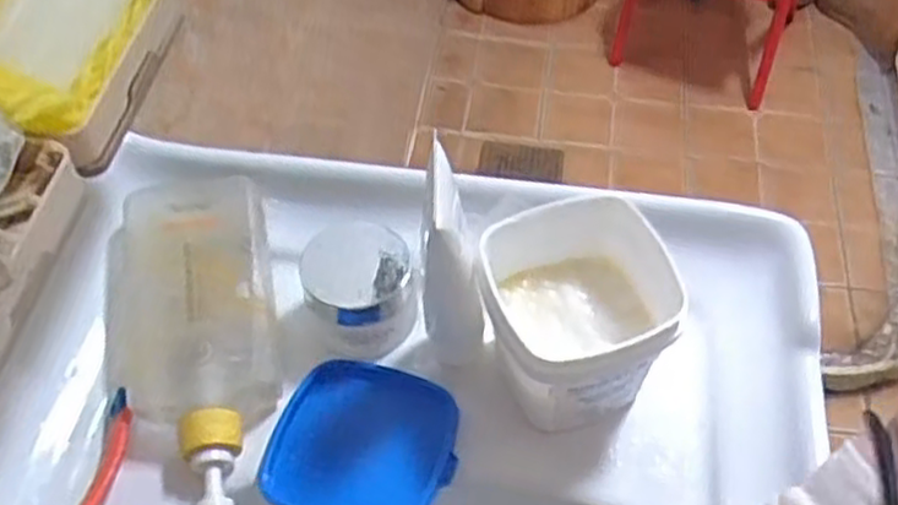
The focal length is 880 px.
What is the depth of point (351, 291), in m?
0.49
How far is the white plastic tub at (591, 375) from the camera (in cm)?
48.3
